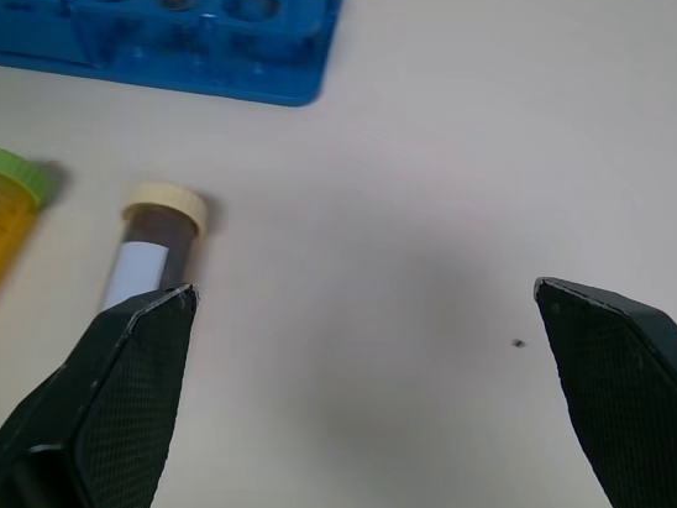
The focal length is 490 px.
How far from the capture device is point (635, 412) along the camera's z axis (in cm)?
7.1

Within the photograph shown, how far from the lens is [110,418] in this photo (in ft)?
0.202

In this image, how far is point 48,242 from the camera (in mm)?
209

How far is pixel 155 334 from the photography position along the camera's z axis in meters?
0.078

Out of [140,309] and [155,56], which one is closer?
[140,309]

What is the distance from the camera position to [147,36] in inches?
9.77

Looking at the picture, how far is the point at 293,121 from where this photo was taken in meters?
0.257

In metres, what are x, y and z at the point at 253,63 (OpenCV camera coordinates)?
(-0.045, -0.102, 0.259)

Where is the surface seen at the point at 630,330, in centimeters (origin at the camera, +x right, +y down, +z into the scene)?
(4.3, 1.1, 7.2)

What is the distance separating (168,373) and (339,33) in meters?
0.263

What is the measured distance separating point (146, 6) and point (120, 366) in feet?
0.750

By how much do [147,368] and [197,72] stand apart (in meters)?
0.218

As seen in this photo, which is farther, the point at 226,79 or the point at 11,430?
the point at 226,79

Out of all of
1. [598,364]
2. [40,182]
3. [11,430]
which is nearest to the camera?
[11,430]

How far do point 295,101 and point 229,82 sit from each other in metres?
0.036

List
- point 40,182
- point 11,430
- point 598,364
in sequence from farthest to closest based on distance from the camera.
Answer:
1. point 40,182
2. point 598,364
3. point 11,430

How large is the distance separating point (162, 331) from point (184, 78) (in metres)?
0.208

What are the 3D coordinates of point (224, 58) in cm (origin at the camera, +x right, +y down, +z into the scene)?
(-6.1, -10.4, 25.7)

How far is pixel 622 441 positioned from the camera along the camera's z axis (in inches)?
2.90

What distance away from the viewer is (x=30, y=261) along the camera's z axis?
0.204 metres

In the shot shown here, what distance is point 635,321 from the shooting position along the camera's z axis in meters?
0.073

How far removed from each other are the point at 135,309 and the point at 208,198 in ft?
0.511

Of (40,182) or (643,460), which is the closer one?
(643,460)
